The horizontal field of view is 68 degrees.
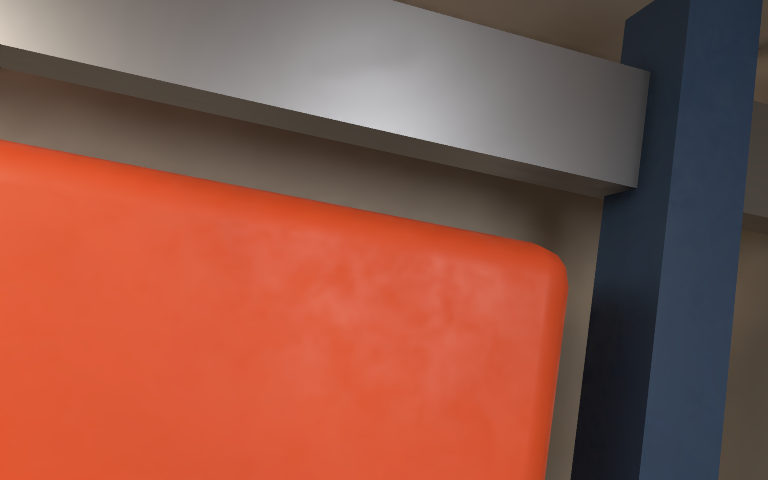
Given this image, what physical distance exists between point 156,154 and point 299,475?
69.8 cm

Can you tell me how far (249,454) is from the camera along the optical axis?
578 millimetres

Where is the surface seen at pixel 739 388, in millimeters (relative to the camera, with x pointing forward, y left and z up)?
(1031, -642, -268)

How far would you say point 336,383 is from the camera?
1.978 ft

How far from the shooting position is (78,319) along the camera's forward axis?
55.1cm

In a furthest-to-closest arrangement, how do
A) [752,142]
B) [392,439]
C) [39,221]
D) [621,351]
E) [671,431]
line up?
[752,142] → [621,351] → [671,431] → [392,439] → [39,221]

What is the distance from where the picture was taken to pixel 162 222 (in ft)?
1.885

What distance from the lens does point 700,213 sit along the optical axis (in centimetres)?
78.0

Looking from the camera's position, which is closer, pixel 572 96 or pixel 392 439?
pixel 392 439

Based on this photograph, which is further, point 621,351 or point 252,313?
point 621,351

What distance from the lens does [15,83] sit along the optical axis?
39.68 inches

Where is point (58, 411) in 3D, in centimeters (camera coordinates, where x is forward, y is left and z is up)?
(54.2, 30.9, -16.3)

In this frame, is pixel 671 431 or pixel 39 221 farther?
pixel 671 431

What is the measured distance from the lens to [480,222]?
1.189 metres

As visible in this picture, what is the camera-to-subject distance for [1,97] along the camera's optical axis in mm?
1001

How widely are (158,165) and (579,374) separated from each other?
0.948 m

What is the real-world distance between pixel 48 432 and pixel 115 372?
7.8cm

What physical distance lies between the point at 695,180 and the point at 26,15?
2.859ft

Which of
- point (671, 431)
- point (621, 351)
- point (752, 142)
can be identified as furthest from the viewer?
point (752, 142)

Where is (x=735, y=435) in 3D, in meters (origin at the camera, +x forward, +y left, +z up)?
(1.022, -0.629, -0.350)

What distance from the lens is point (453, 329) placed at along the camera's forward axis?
63.6 cm

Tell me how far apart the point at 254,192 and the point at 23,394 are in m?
0.291

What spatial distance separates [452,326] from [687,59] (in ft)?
1.683
